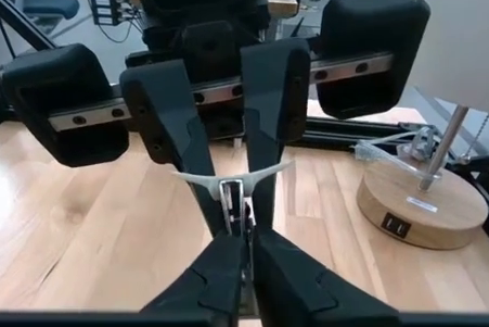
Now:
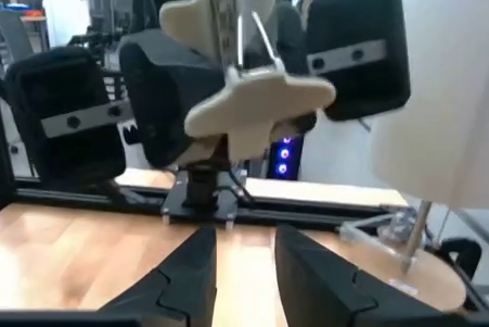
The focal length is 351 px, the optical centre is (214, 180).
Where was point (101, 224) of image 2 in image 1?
hidden
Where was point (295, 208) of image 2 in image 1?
[308, 125]
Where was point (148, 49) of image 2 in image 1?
moved
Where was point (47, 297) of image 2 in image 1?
[49, 213]
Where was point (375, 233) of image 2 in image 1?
[394, 150]
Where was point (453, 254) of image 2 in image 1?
[475, 174]
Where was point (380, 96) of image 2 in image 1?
moved
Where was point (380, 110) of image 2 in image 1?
moved
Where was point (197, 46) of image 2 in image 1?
moved
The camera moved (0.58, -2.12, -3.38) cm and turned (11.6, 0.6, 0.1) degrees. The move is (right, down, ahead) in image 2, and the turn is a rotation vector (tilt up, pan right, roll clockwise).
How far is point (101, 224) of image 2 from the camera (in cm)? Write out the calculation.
Match in image 1: hidden, so can't triangulate
Depth: about 58.4 cm
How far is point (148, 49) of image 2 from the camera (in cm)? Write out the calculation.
Match in image 1: it moved, so can't triangulate
Depth: about 15.6 cm
